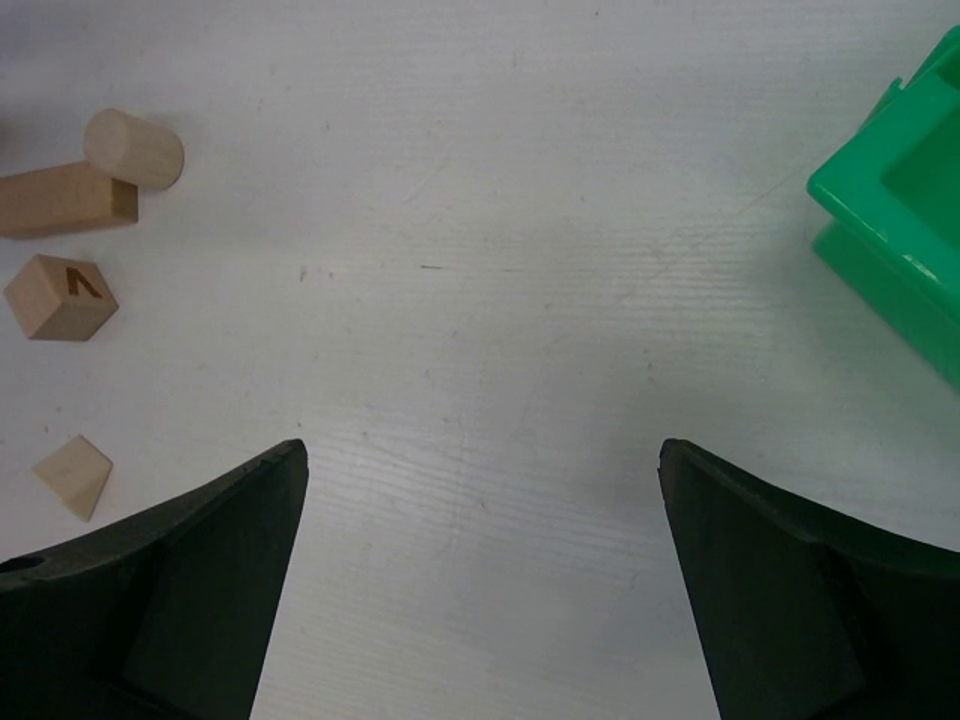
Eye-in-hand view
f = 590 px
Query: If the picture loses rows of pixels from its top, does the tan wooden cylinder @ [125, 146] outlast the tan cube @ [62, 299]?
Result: no
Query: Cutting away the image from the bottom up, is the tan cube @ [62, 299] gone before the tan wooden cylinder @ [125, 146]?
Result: yes
